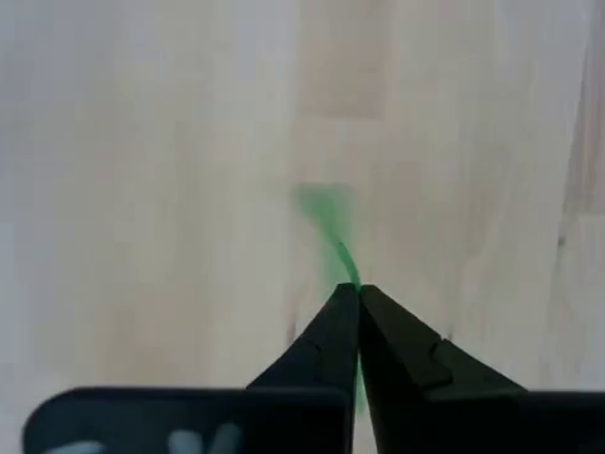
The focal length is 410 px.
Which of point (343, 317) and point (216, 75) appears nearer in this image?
point (343, 317)

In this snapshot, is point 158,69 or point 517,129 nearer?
point 517,129

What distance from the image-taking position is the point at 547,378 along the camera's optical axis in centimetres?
20.1

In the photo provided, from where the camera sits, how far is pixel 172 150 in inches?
8.39

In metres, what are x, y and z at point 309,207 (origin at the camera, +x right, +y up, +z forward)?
(0.004, 0.010, 0.206)

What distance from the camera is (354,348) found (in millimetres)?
70

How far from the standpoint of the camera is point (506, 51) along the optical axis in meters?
0.178

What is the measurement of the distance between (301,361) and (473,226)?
15.5 cm

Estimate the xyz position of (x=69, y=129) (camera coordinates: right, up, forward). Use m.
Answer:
(-0.123, 0.052, 0.220)

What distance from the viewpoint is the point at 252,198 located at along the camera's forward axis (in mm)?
210

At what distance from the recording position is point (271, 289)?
21.8cm

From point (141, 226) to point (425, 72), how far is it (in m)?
0.164

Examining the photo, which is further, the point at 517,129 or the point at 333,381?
the point at 517,129

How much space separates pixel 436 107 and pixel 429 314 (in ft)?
0.334

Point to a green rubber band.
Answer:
(325, 226)

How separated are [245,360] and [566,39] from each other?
0.222 m

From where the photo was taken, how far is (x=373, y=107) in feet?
0.630

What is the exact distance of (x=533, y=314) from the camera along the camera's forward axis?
0.645 feet
